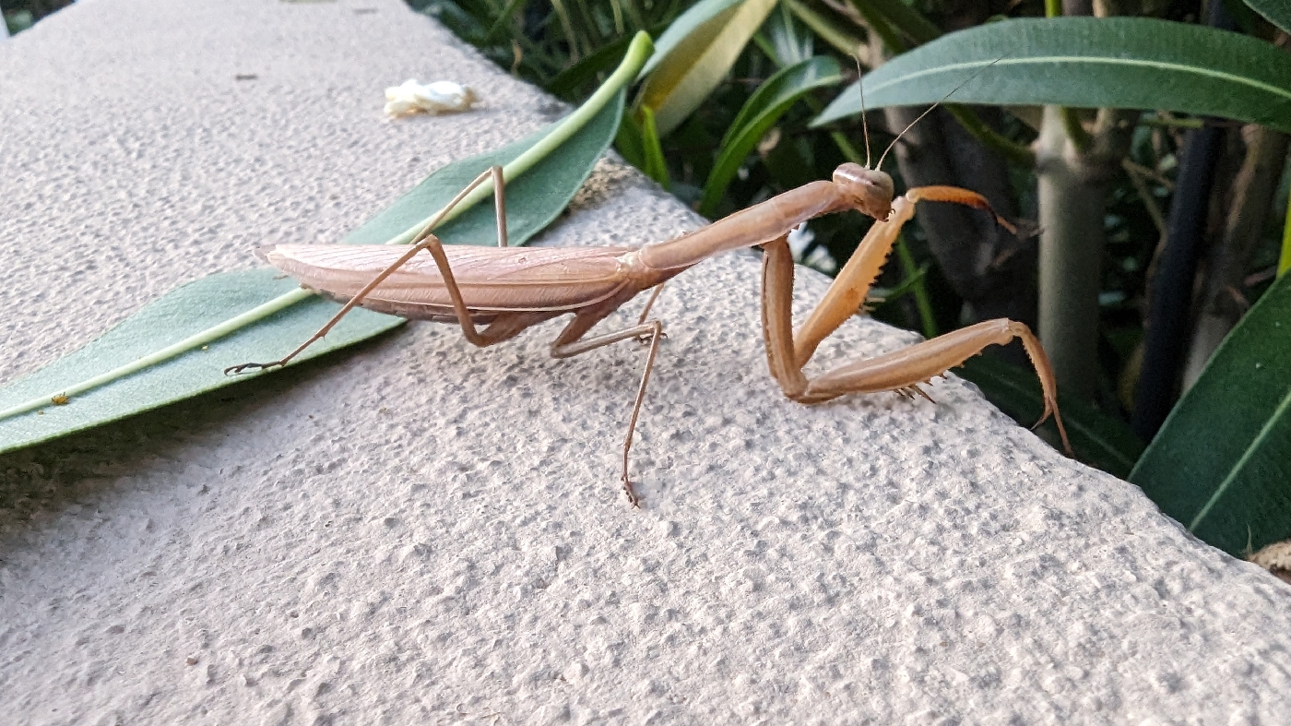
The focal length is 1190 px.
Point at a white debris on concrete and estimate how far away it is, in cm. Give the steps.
Location: (429, 99)
Edge pixels: (386, 100), (477, 96)
Apparent size = √((477 - 386)² + (100 - 96)²) = 91 px
Actual size ≈ 2.0 cm
Distance from the camera = focal length × actual size / apparent size = 1190 × 2.0 / 91 = 26.2 cm
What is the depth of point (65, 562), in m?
0.14
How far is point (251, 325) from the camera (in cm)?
17.8
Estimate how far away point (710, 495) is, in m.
0.15
